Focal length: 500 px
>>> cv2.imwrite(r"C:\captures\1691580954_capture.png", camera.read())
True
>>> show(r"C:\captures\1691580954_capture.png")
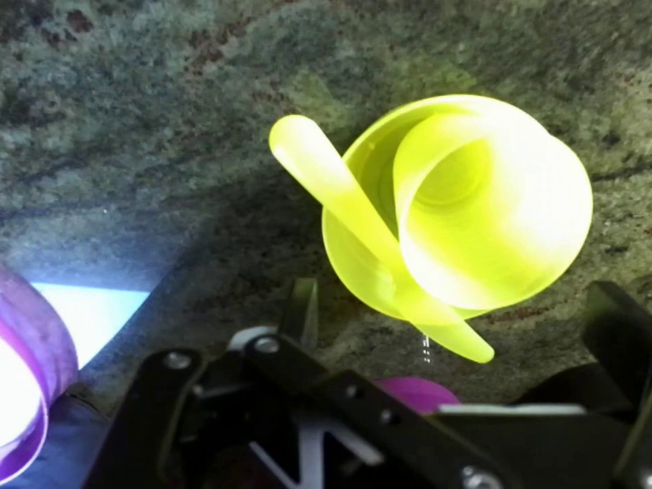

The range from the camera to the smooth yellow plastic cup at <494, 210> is 26.8 centimeters.
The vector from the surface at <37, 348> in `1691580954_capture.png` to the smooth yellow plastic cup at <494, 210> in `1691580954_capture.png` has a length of 29.3 centimeters.
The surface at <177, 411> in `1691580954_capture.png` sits 9.4 centimeters from the camera.
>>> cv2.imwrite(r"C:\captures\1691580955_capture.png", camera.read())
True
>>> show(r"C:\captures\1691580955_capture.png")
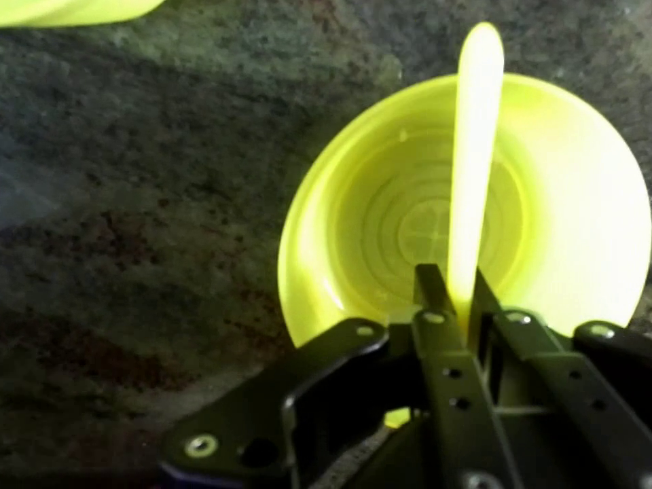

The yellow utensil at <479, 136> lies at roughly 12.3 centimeters from the camera.
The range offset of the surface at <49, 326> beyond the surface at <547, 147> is 2.7 centimeters.
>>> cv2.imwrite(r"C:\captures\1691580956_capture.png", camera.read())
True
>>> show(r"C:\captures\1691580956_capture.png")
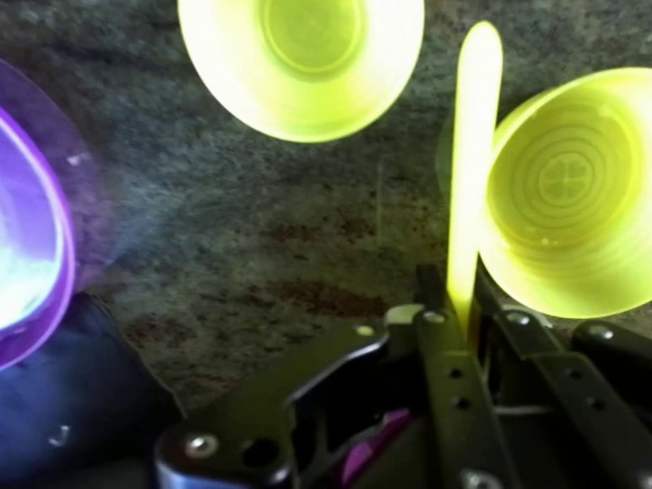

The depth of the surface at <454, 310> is 13.7 centimeters.
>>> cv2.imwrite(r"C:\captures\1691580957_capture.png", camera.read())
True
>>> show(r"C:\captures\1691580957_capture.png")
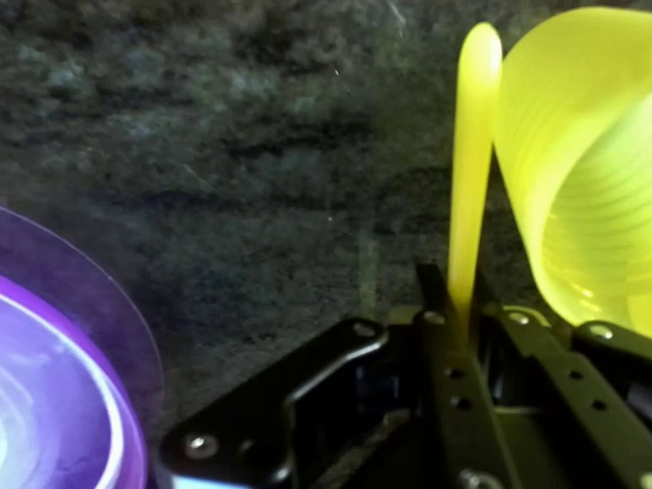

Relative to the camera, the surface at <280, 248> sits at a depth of 18.9 centimeters.
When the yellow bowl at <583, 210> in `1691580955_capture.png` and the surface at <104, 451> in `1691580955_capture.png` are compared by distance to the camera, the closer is the yellow bowl at <583, 210> in `1691580955_capture.png`.
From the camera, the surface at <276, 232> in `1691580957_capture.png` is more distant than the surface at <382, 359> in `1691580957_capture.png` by 6.8 centimeters.
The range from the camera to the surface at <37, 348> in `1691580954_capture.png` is 32.7 centimeters.
